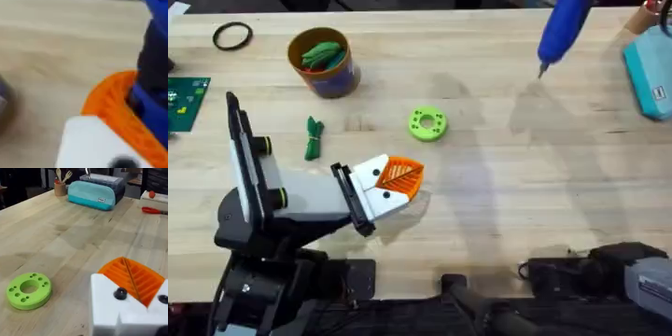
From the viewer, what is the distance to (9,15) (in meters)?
0.830

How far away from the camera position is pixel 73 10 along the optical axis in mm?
771

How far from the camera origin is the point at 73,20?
75.6 cm

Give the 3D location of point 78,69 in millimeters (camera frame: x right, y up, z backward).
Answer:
(-6, 25, -689)

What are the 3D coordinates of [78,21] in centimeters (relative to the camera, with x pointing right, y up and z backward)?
(-0.8, 11.3, -74.9)

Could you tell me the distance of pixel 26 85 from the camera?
2.340 ft

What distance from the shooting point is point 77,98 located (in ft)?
2.147

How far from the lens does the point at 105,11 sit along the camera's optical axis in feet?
2.422

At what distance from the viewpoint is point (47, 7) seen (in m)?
0.801

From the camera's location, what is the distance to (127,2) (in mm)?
729

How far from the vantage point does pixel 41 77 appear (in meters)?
0.709
